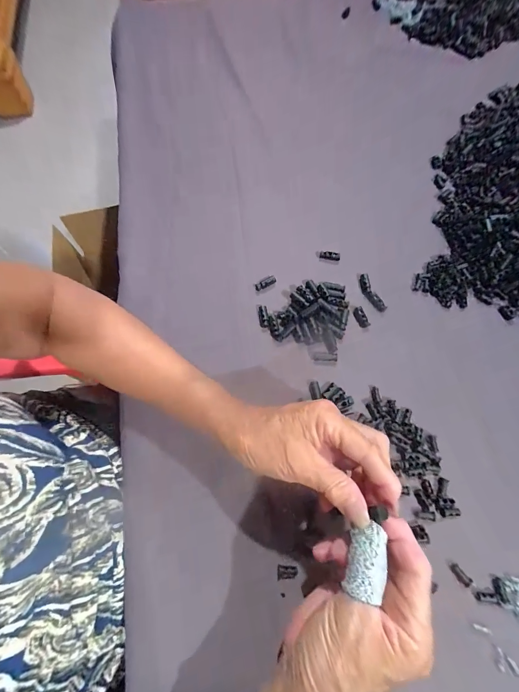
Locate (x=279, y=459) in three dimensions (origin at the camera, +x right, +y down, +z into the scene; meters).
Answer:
(0.014, 0.080, 0.221)

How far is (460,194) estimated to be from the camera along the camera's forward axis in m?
0.414

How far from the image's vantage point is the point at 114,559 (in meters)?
0.273

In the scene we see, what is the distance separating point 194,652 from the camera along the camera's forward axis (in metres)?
0.246

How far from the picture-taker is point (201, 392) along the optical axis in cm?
25.6

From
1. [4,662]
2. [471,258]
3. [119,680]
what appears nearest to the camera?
[4,662]

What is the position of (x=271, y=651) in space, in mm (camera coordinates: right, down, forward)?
(9, 228, 232)

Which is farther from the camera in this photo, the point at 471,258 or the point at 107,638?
the point at 471,258

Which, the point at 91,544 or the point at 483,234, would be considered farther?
the point at 483,234

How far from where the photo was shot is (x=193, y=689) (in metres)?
0.234

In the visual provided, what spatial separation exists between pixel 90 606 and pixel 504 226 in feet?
1.818

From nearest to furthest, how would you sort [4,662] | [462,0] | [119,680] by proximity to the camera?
[4,662] < [119,680] < [462,0]

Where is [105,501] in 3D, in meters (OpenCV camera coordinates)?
(-0.141, 0.142, 0.284)

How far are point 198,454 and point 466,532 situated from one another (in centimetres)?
57.3

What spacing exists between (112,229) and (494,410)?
0.914m

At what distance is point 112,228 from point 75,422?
57.2 centimetres

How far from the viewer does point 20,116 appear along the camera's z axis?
3.859ft

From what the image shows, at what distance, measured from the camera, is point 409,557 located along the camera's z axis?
0.645 feet

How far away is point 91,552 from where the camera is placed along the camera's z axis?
24.8cm

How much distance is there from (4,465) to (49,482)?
0.128 ft

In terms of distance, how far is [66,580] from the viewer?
0.716 ft

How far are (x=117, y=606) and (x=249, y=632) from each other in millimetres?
117
